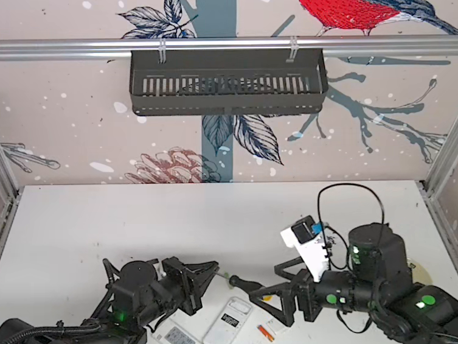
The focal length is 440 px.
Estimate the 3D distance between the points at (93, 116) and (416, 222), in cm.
87.5
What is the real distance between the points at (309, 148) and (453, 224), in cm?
43.2
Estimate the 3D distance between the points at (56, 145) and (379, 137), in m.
0.848
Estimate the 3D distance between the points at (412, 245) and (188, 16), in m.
0.759
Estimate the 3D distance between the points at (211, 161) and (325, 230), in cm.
62.2
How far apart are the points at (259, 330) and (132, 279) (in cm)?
37.1
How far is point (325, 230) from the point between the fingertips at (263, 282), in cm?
15.1
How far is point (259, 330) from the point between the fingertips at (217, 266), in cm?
19.6
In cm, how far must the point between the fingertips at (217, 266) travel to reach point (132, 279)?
21.3
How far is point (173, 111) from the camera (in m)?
0.927
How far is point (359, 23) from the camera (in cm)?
93.8
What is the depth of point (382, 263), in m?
0.567
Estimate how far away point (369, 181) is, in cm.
125.7
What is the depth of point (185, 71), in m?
0.954
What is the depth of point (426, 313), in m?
0.544
